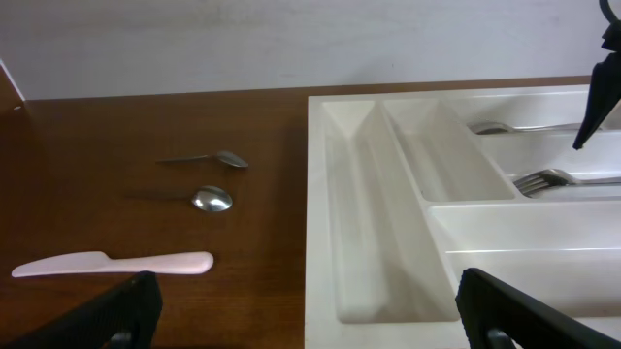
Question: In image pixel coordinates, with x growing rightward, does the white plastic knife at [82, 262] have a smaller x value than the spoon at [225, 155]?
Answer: yes

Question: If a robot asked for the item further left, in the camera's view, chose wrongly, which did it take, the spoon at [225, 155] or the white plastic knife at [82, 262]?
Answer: the spoon

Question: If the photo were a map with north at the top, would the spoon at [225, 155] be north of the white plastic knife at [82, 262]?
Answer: yes

